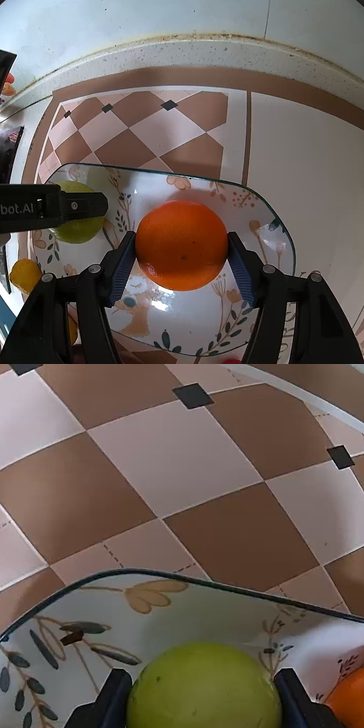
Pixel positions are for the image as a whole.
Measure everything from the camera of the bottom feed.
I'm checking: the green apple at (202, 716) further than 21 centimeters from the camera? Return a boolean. False
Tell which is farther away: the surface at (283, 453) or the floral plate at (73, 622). The surface at (283, 453).
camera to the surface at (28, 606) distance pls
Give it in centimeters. About 12.7 centimeters.
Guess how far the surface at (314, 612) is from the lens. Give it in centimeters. About 11.9 centimeters.
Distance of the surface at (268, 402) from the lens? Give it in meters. About 0.145 meters.
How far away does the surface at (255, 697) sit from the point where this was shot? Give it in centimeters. About 8.7 centimeters.
